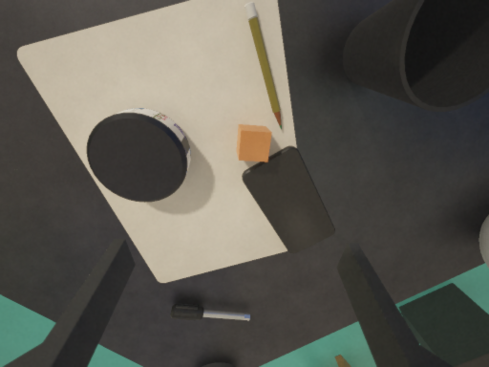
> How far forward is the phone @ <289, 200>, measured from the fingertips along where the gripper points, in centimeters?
13.0 cm
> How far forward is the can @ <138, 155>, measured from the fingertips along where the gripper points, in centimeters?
9.9 cm
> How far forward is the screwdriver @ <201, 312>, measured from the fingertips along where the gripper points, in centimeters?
8.9 cm
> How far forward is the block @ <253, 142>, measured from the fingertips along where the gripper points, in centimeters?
11.6 cm
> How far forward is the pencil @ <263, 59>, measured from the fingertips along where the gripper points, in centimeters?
14.7 cm
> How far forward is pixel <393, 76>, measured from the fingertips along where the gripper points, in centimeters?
8.0 cm
